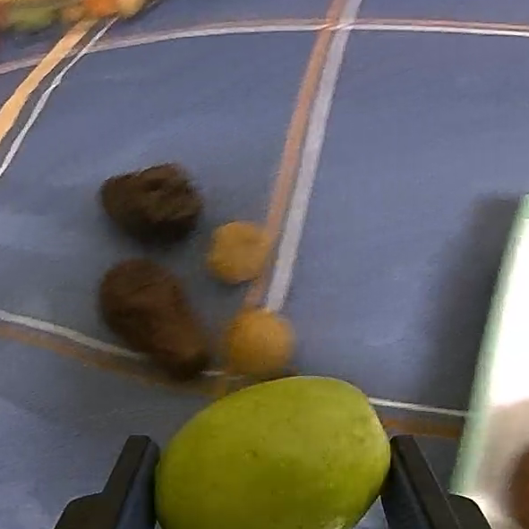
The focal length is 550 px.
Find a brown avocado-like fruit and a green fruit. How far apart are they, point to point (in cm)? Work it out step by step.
Brown avocado-like fruit: at (146, 309), depth ≈ 20.6 cm
Green fruit: at (280, 466), depth ≈ 9.1 cm
Offset across the image ≈ 5.5 cm
Depth offset = 20.6 - 9.1 = 11.5 cm
Total distance = √(offset across the image² + depth offset²) = √(5.5² + 11.5²) = 12.7 cm
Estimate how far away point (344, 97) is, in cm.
26.4
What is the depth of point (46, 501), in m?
0.200
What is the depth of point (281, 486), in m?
0.090
